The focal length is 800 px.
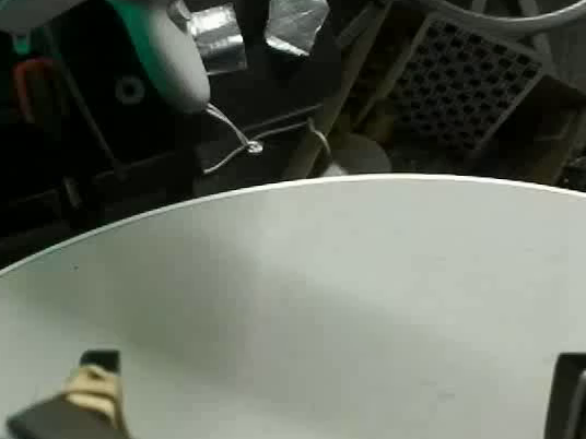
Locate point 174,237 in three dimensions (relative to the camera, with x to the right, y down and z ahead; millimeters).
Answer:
(-59, 9, 395)

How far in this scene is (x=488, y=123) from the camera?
4.392 ft

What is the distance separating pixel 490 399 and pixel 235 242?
0.501 feet

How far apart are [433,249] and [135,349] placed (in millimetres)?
159

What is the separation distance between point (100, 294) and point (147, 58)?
0.150 m

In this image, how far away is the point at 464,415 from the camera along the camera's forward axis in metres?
0.418

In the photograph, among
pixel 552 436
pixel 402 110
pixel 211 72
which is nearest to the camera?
pixel 552 436

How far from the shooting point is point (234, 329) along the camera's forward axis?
0.399 metres

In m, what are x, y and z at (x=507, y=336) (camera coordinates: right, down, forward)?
(0.108, 0.061, 0.424)

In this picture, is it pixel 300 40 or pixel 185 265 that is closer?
pixel 185 265

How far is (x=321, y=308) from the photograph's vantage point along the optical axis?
40.8 cm

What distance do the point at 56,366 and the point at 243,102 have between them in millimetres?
225

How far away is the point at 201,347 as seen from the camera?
1.296ft

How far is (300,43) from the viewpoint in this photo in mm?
535

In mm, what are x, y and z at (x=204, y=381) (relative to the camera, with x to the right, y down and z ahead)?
(-44, 81, 394)

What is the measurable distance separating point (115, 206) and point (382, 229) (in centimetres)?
18.6

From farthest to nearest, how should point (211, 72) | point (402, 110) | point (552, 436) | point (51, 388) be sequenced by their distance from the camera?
point (402, 110) > point (211, 72) > point (51, 388) > point (552, 436)

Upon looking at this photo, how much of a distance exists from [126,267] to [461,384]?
181 millimetres

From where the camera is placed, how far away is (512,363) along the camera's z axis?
16.69 inches

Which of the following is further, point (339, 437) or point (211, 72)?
point (211, 72)

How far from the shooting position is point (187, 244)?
1.299ft

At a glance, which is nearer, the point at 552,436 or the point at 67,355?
the point at 552,436

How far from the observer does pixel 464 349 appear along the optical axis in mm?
420
